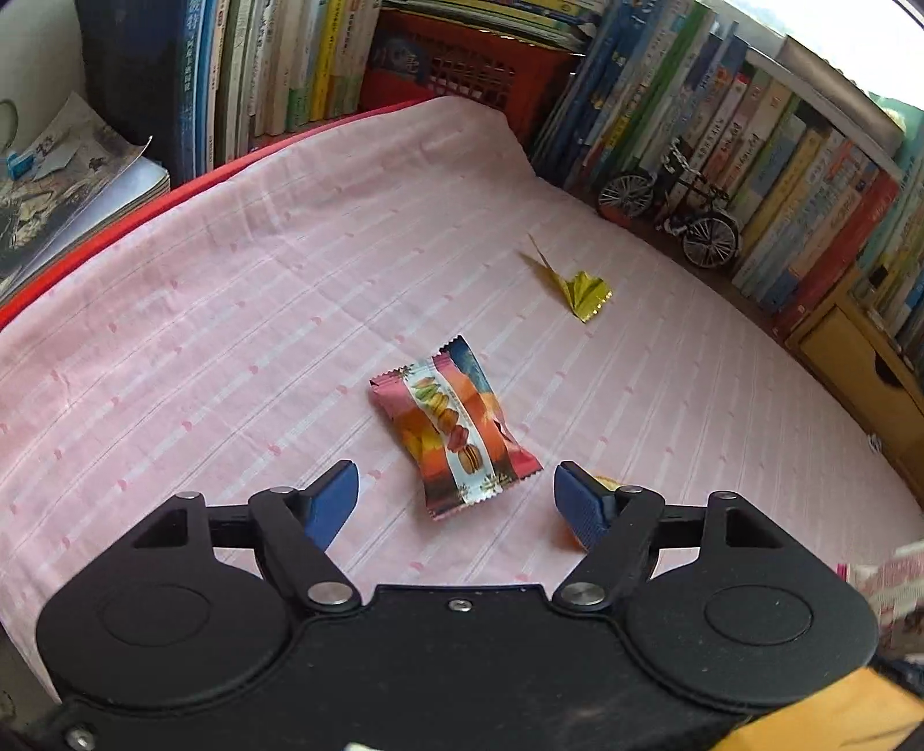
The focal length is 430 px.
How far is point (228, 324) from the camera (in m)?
0.23
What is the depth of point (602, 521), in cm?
10.2
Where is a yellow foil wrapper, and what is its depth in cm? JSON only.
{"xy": [585, 293], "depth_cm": 29.9}
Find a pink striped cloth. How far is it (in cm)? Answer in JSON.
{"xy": [209, 356], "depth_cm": 21.2}
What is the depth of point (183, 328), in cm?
21.6
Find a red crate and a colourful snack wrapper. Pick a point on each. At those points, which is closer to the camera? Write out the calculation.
Red crate: at (514, 77), depth ≈ 35.8 cm
Colourful snack wrapper: at (440, 405), depth ≈ 21.0 cm
Depths: 21.0 < 35.8
Closer: colourful snack wrapper
